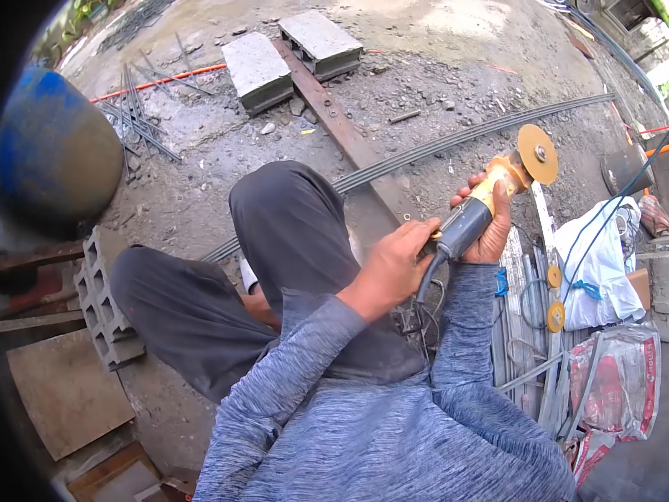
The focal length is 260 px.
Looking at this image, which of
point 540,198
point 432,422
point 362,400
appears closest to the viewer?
point 432,422

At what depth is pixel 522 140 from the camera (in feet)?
0.93

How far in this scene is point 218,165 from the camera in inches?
32.35

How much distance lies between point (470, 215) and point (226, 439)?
41.9 centimetres

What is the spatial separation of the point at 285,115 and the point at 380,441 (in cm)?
95.9

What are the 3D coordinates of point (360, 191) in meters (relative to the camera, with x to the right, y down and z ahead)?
(0.080, -0.188, 0.801)

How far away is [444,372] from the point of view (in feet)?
1.17

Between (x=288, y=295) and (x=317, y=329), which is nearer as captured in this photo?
(x=317, y=329)

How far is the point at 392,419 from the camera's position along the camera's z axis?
0.815ft

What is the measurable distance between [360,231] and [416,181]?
264 millimetres

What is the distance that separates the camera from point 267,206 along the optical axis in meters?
0.29

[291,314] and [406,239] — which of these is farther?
[291,314]

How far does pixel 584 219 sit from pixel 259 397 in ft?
3.56

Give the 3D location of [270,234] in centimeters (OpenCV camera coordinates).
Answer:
(-7.7, -2.0, 30.5)

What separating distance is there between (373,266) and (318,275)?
7.1cm

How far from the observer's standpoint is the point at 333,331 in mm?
291

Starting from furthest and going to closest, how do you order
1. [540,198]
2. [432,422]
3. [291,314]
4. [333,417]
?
[540,198] → [291,314] → [333,417] → [432,422]

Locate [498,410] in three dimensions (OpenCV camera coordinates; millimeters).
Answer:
(212, 219, 244)

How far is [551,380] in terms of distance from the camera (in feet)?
1.75

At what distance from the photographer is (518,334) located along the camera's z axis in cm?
65.7

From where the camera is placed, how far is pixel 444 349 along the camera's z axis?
36.5 cm

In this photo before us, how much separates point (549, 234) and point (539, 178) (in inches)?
22.44

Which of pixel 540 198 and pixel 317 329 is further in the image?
pixel 540 198
